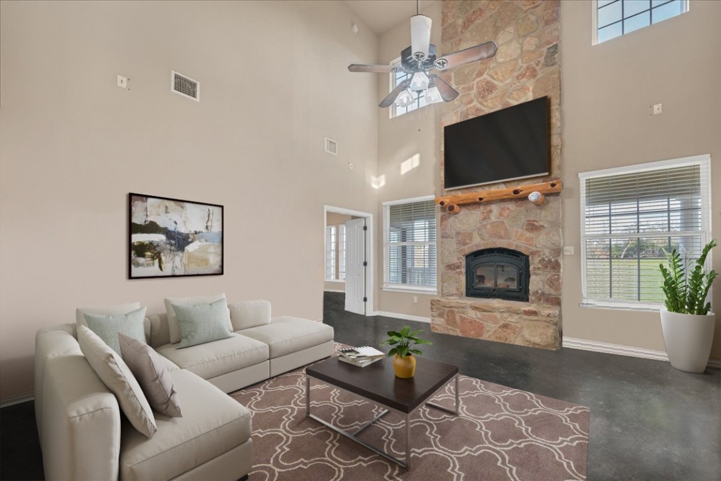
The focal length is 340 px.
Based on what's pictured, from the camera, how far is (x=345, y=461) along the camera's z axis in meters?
2.06

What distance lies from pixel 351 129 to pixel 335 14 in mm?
1969

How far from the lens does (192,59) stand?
4.02 metres

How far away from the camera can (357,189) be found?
251 inches

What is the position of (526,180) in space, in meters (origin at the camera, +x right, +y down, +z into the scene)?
(2.44, -0.89, 4.97)

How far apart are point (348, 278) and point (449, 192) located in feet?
9.28

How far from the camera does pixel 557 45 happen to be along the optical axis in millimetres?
4754

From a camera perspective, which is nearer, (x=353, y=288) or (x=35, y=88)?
(x=35, y=88)

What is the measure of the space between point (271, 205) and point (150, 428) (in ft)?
11.7

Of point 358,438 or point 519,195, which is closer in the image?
point 358,438

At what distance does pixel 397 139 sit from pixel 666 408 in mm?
5369

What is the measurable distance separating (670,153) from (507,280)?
2446 mm

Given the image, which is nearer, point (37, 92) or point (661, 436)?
point (661, 436)

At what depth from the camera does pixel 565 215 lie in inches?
183

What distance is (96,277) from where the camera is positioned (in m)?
3.26

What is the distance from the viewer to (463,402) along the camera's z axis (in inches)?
111

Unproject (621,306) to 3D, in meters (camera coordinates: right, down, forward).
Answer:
(3.30, 0.83, 4.26)

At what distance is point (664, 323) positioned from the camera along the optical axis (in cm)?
370

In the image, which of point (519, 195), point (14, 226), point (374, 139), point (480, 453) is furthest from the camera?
point (374, 139)

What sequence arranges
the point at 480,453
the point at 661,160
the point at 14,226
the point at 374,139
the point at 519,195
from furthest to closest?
the point at 374,139
the point at 519,195
the point at 661,160
the point at 14,226
the point at 480,453

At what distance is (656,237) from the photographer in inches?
161

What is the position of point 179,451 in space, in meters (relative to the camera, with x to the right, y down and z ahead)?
(-0.85, 0.98, 1.58)

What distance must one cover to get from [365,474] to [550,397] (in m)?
1.90
